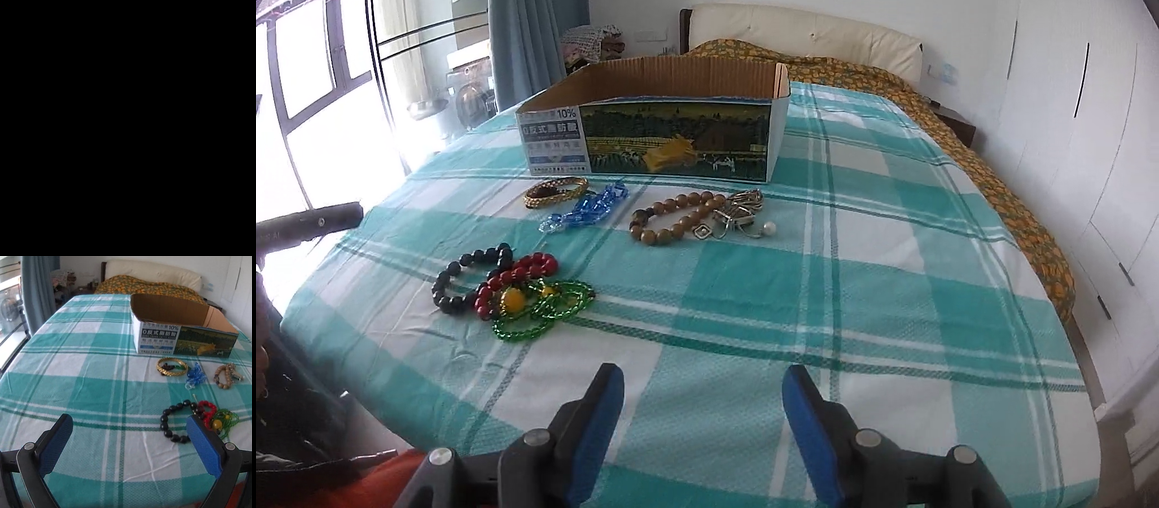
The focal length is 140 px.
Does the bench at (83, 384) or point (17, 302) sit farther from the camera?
point (17, 302)
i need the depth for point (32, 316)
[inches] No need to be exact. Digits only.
53
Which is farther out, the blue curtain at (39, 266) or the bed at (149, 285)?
bed
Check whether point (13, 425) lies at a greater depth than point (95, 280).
no
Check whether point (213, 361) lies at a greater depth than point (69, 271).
no
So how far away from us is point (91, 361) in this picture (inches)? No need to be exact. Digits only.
12
